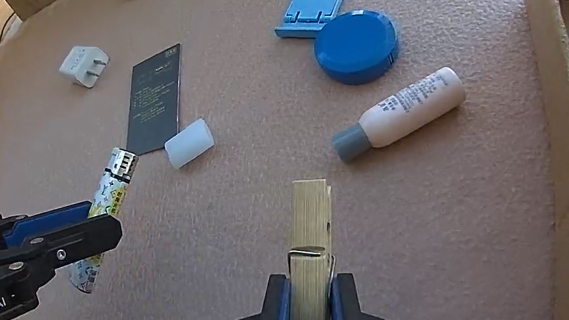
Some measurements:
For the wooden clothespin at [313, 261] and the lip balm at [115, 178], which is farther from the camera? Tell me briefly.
The more distant is the lip balm.

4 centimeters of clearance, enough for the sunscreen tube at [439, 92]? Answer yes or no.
yes

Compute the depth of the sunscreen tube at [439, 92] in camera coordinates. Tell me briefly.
Maybe 17.7 centimeters.

